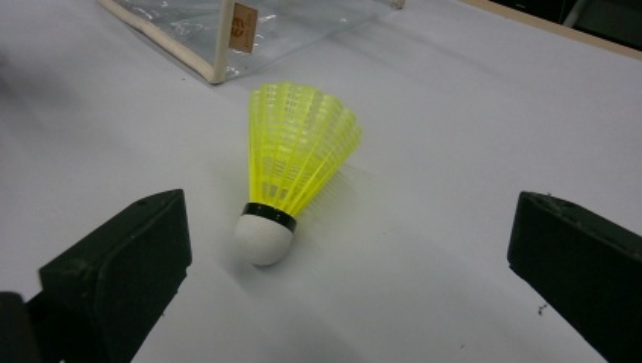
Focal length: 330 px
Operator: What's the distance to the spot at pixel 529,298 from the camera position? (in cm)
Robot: About 15.5 cm
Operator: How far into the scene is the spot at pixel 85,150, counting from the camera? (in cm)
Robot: About 20.1 cm
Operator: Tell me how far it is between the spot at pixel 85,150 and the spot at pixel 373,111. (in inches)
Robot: About 7.5 in
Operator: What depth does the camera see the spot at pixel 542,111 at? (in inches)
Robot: About 10.1 in
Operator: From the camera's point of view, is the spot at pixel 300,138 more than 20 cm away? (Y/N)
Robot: N
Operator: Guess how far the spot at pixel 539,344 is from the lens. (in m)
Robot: About 0.142 m
